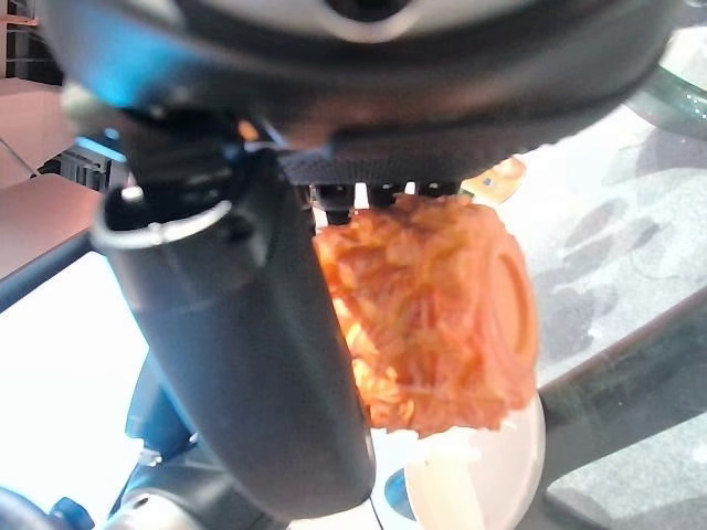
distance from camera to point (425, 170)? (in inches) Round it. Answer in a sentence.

Point (425, 170) is at a depth of 3 inches.

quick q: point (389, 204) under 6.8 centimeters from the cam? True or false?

False.

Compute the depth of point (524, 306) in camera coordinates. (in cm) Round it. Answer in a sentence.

The range from the camera to point (524, 306) is 11 centimeters.

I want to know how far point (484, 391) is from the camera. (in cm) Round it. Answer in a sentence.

From the lens, point (484, 391) is about 10 centimeters away.

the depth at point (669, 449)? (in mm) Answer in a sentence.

Seen from the camera, point (669, 449) lies at a depth of 210 millimeters.

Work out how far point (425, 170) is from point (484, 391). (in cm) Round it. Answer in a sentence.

Going straight from point (425, 170) to point (484, 391) covers 7 centimeters.

